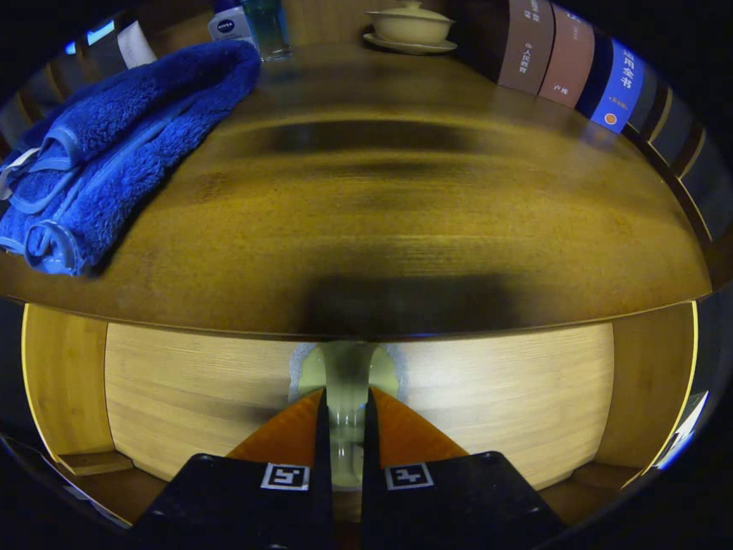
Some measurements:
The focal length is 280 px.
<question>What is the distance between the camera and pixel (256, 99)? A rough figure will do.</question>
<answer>122 mm</answer>
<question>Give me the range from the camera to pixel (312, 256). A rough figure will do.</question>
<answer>82 mm</answer>
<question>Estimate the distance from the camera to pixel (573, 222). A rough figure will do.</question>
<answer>88 mm</answer>
